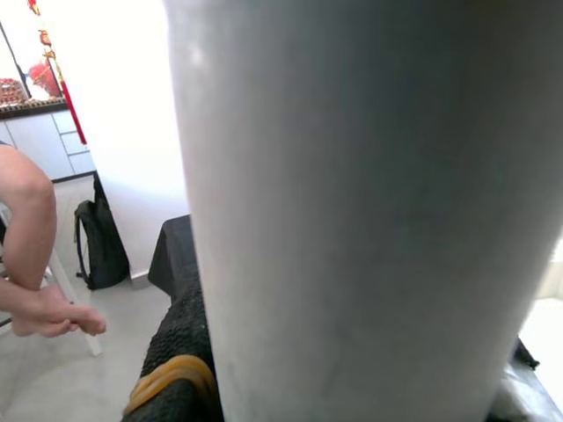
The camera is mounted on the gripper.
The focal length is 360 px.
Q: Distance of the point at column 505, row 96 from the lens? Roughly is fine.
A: 4 cm
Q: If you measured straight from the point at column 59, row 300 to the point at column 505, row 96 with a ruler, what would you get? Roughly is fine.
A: 105 cm
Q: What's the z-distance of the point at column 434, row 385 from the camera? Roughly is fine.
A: 6 cm
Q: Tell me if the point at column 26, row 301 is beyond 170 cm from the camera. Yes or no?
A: no
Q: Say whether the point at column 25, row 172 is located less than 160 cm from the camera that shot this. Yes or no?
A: yes
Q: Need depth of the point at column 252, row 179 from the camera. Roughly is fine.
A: 5 cm
